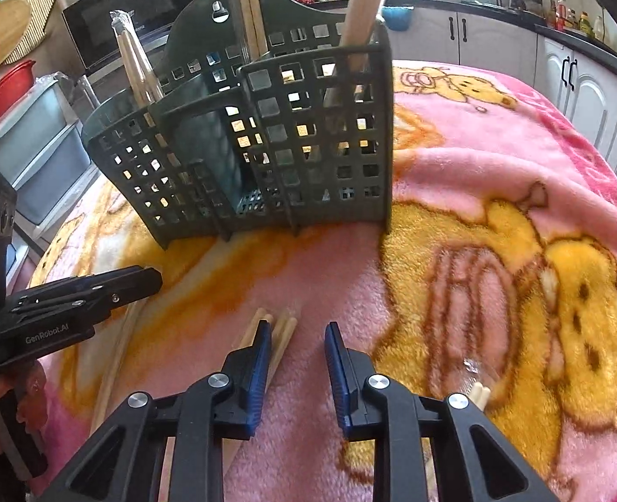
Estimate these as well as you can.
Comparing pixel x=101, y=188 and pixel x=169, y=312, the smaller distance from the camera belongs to pixel x=169, y=312.
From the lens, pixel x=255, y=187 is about 21.0 cm away.
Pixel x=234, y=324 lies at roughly 14.0 cm from the camera.
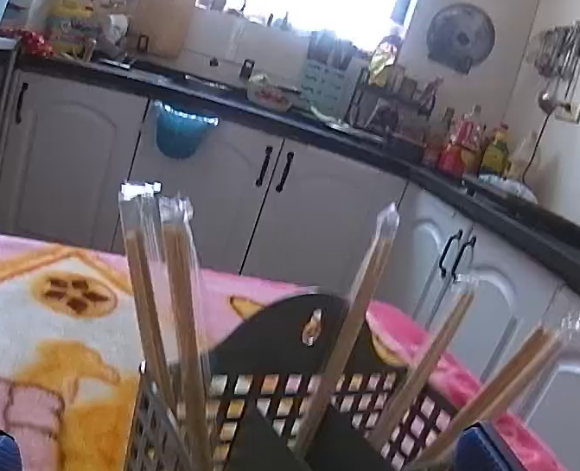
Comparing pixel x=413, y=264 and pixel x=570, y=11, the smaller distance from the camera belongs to pixel x=413, y=264.
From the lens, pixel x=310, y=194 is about 162.0 cm away.
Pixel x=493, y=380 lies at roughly 27.0 cm from the camera.
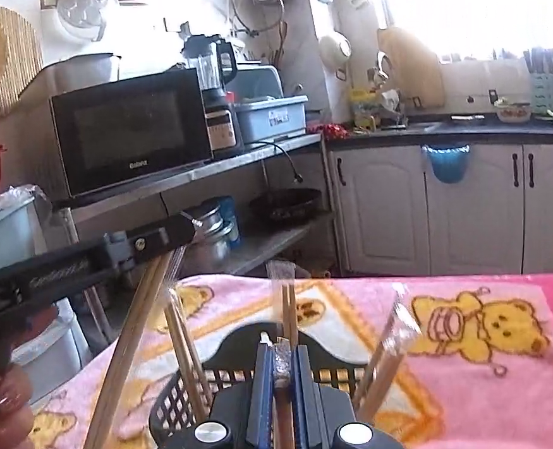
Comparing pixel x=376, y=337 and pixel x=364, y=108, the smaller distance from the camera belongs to pixel x=376, y=337.
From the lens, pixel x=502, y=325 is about 46.5 cm away.
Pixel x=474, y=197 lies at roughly 137.5 cm from the camera.
